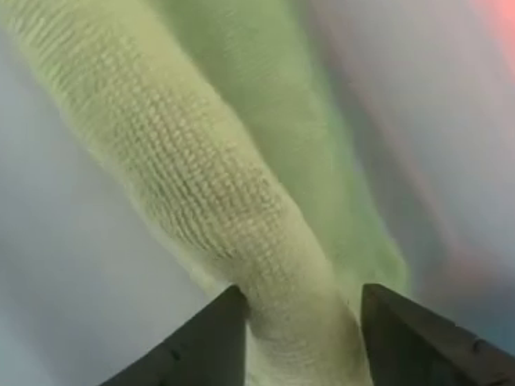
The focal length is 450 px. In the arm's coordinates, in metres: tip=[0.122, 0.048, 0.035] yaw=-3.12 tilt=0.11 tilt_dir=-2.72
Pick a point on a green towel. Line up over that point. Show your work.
Green towel: pixel (168, 54)
Going straight down, the gripper lands at: (306, 299)
Error right in the picture ≈ -0.031 m
Error up in the picture ≈ 0.056 m
Picture right, in the arm's axes = (cos(yaw), sin(yaw)) = (cos(-3.12), sin(-3.12)) = (-1.000, -0.022)
Picture up, in the arm's axes = (-sin(yaw), cos(yaw)) = (0.022, -1.000)
Move = error right × picture right + error up × picture up = -0.031 × (-1.000, -0.022) + 0.056 × (0.022, -1.000) = (0.032, -0.055) m
Target = tip + move = (0.122, 0.048) + (0.032, -0.055) = (0.154, -0.007) m
Distance to move = √(0.032² + (-0.055)²) = 0.064 m
Lined up before moving (within 0.02 m)? 0.064 ≥ 0.02, so no
